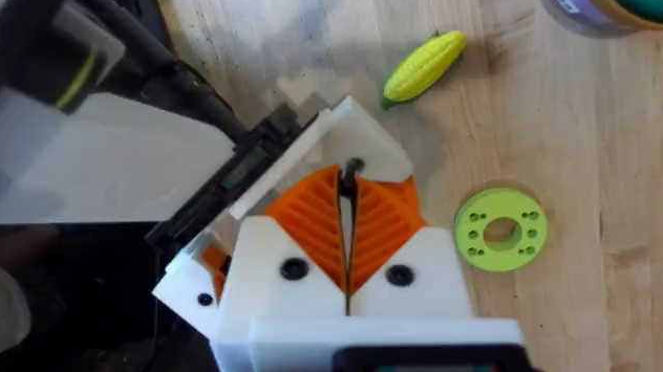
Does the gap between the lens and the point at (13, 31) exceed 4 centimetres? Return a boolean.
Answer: true
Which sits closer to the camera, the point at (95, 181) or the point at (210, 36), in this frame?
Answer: the point at (95, 181)
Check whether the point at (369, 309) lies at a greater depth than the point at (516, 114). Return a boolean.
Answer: false
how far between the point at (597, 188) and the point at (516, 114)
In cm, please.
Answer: approximately 11.4 centimetres
